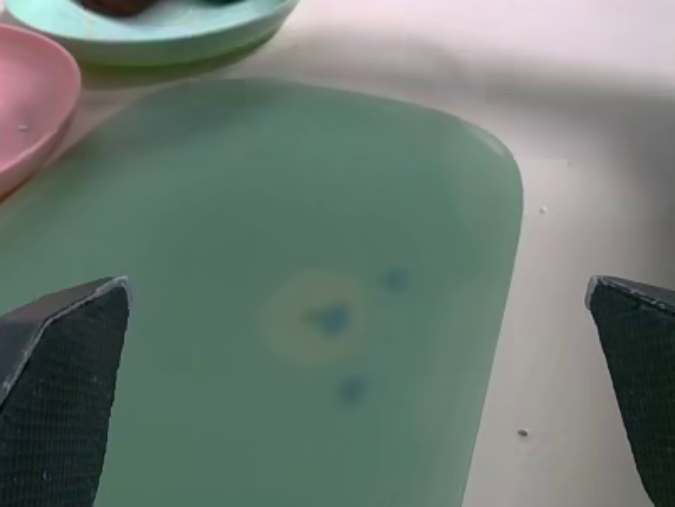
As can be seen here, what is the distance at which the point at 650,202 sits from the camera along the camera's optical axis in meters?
0.30

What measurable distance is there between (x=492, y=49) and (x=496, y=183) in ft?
0.49

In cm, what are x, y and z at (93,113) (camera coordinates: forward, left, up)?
(34.5, 13.0, 7.5)

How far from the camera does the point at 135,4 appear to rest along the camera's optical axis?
0.26m

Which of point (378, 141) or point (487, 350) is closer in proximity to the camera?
point (487, 350)

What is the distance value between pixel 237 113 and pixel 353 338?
0.16m

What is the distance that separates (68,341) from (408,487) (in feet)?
0.46

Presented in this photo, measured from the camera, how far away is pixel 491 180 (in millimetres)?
307

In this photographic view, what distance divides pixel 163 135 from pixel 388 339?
0.17 meters

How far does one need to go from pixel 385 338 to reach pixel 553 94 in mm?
211

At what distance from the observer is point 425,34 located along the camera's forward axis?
430mm

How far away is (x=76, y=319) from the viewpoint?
0.08m

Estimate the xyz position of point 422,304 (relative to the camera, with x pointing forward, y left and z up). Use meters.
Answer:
(0.247, -0.031, -0.019)

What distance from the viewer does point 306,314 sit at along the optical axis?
240 millimetres

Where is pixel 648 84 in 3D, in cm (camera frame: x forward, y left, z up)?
(39.0, -17.9, 9.8)

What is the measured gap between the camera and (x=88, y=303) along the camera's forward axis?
0.08m

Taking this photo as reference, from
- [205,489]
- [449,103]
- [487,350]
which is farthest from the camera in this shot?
[449,103]

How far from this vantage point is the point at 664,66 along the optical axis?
410 mm

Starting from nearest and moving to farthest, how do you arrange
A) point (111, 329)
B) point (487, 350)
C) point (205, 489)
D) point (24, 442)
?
point (24, 442) → point (111, 329) → point (205, 489) → point (487, 350)

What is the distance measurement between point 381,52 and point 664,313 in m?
0.35

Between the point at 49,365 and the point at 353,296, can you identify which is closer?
the point at 49,365

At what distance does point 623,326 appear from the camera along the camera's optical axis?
9.5cm

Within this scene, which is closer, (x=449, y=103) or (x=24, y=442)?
(x=24, y=442)
